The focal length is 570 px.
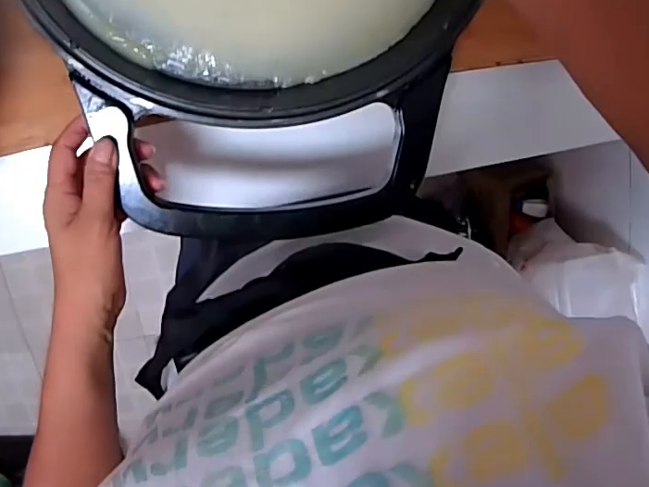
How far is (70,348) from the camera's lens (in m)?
0.311

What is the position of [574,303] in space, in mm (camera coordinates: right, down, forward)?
(395, 99, 834)

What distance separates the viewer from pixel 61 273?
1.041 ft

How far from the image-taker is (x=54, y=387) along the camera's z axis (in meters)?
0.312

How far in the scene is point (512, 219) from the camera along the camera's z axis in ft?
3.464

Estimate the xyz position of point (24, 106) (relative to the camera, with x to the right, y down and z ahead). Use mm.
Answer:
(-220, -100, 370)

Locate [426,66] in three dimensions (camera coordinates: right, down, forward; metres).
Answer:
(0.066, -0.109, 0.342)

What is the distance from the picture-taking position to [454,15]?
338 mm

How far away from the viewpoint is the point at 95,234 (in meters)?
0.312

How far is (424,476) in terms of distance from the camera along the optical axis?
6.78 inches

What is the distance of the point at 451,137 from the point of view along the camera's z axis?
496 millimetres

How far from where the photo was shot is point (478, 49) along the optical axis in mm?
421
